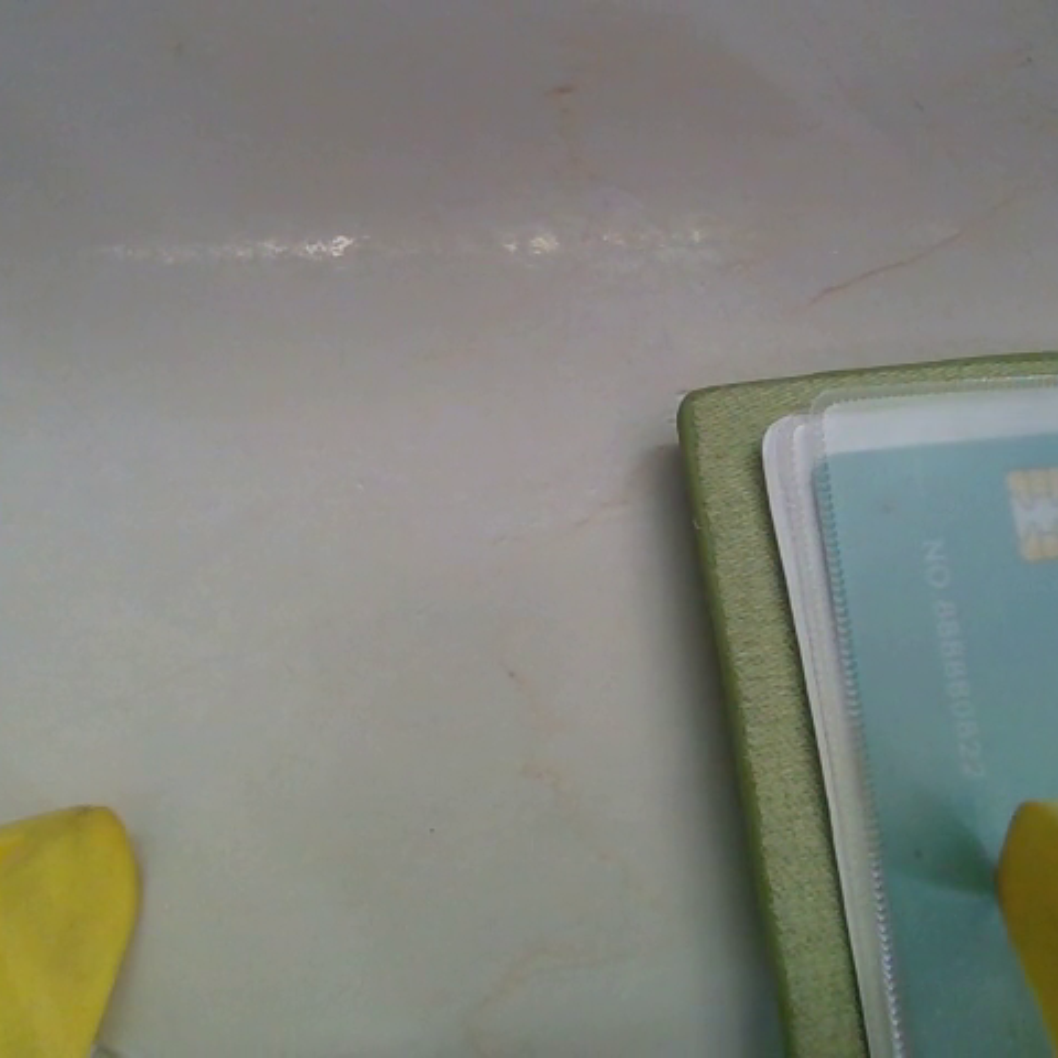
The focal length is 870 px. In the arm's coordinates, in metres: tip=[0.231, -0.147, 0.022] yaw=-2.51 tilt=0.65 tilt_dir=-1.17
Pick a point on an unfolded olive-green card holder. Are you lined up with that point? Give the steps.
Unfolded olive-green card holder: pixel (739, 728)
Where the gripper would land if it went straight down: (553, 839)
Error right in the image ≈ 0.021 m
Error up in the image ≈ 0.012 m
Image right, in the arm's axes = (cos(yaw), sin(yaw)) = (cos(-2.51), sin(-2.51)) = (-0.807, -0.590)
Image up, in the arm's axes = (-sin(yaw), cos(yaw)) = (0.590, -0.807)
Move = error right * image right + error up * image up = 0.021 * (-0.807, -0.590) + 0.012 * (0.590, -0.807) = (-0.010, -0.022) m
Goal = tip + move = (0.231, -0.147) + (-0.010, -0.022) = (0.221, -0.169) m
Distance to move = sqrt((-0.010)^2 + (-0.022)^2) = 0.024 m
Lined up (within 0.02 m)? 0.024 >= 0.02, so no
